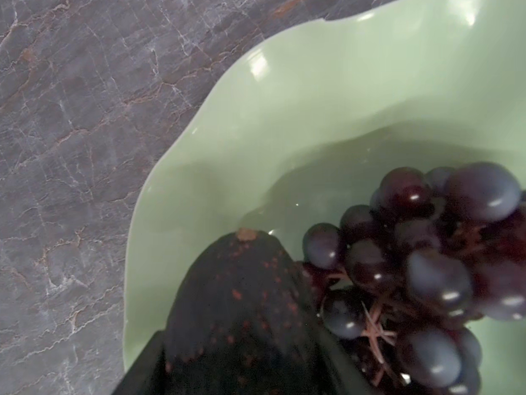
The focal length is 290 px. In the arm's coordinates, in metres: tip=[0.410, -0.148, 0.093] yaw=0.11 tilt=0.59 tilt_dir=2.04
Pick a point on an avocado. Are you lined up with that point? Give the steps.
Avocado: pixel (237, 282)
Where the gripper would land: (231, 350)
Offset right in the image: about 0.007 m
Offset up in the image: about 0.025 m
Image right, in the arm's axes = (cos(yaw), sin(yaw)) = (cos(0.11), sin(0.11)) = (0.994, 0.110)
Image up, in the arm's axes = (-sin(yaw), cos(yaw)) = (-0.110, 0.994)
Move = offset right * image right + offset up * image up = 0.007 * (0.994, 0.110) + 0.025 * (-0.110, 0.994) = (0.004, 0.026) m
New position = tip + move = (0.410, -0.148) + (0.004, 0.026) = (0.414, -0.122) m
Distance to move = sqrt(0.004^2 + 0.026^2) = 0.026 m
Lined up (within 0.02 m)? 0.026 >= 0.02, so no
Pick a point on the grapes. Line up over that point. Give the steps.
Grapes: pixel (439, 270)
Where the gripper would land: (231, 350)
Offset right in the image: about 0.065 m
Offset up in the image: about 0.026 m
Image right, in the arm's axes = (cos(yaw), sin(yaw)) = (cos(0.11), sin(0.11)) = (0.994, 0.110)
Image up, in the arm's axes = (-sin(yaw), cos(yaw)) = (-0.110, 0.994)
Move = offset right * image right + offset up * image up = 0.065 * (0.994, 0.110) + 0.026 * (-0.110, 0.994) = (0.062, 0.033) m
New position = tip + move = (0.410, -0.148) + (0.062, 0.033) = (0.472, -0.115) m
Distance to move = sqrt(0.062^2 + 0.033^2) = 0.070 m
Already lined up (within 0.02 m)? 0.070 >= 0.02, so no
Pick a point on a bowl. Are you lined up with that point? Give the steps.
Bowl: pixel (351, 89)
Where the gripper would land: (231, 350)
Offset right in the image: about 0.045 m
Offset up in the image: about 0.090 m
Image right, in the arm's axes = (cos(yaw), sin(yaw)) = (cos(0.11), sin(0.11)) = (0.994, 0.110)
Image up, in the arm's axes = (-sin(yaw), cos(yaw)) = (-0.110, 0.994)
Move = offset right * image right + offset up * image up = 0.045 * (0.994, 0.110) + 0.090 * (-0.110, 0.994) = (0.035, 0.094) m
New position = tip + move = (0.410, -0.148) + (0.035, 0.094) = (0.445, -0.054) m
Distance to move = sqrt(0.035^2 + 0.094^2) = 0.100 m
Lined up (within 0.02 m)? 0.100 >= 0.02, so no
